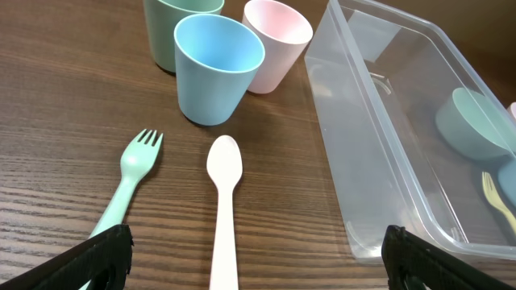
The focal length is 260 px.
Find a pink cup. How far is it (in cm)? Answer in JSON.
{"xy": [276, 22], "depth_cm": 30.3}
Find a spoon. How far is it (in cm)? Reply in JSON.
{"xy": [224, 159], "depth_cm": 24.4}
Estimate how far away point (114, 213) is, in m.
0.193
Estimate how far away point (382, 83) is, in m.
0.433
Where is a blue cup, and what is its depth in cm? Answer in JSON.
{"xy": [219, 47], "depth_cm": 25.7}
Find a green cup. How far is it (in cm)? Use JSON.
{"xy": [165, 11], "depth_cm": 22.6}
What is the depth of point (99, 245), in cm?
7.7
